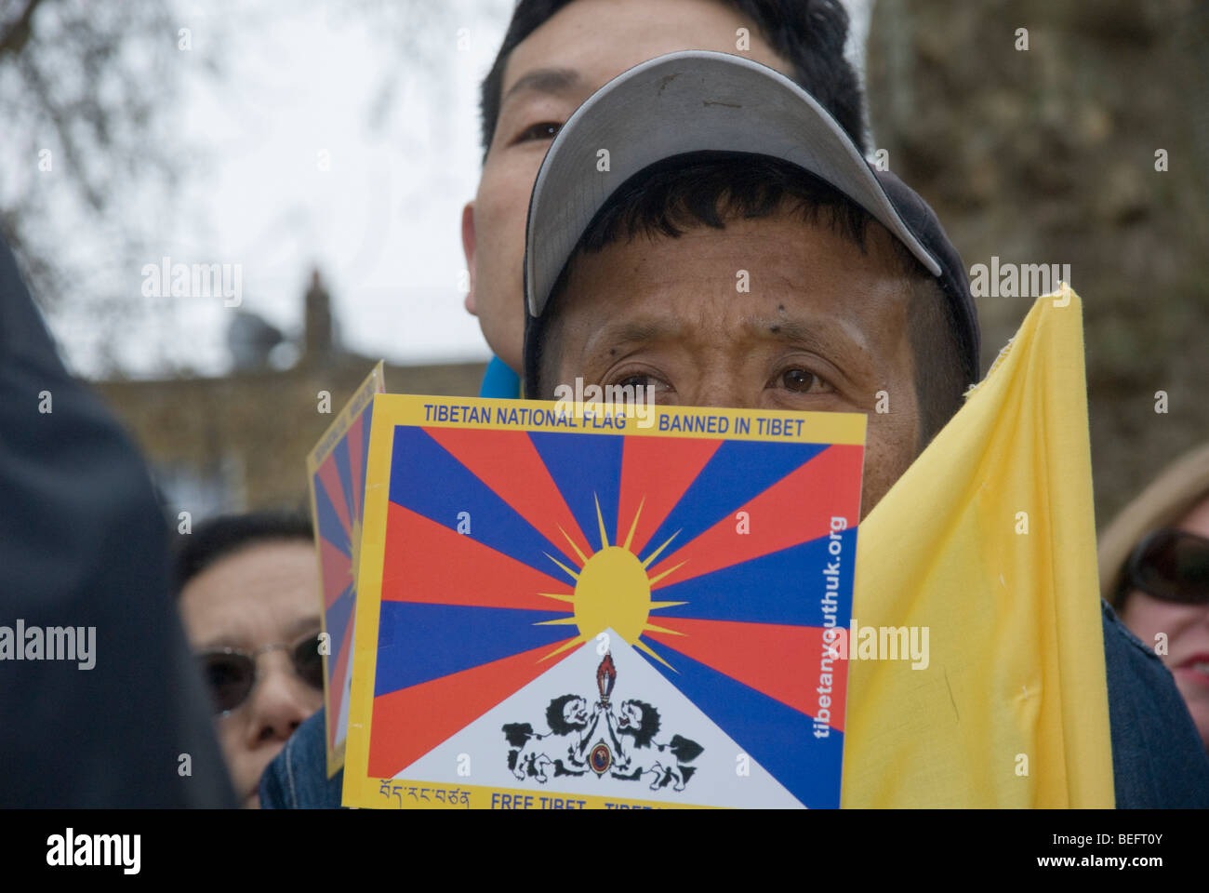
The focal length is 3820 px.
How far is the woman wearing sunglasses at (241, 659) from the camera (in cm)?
165.6
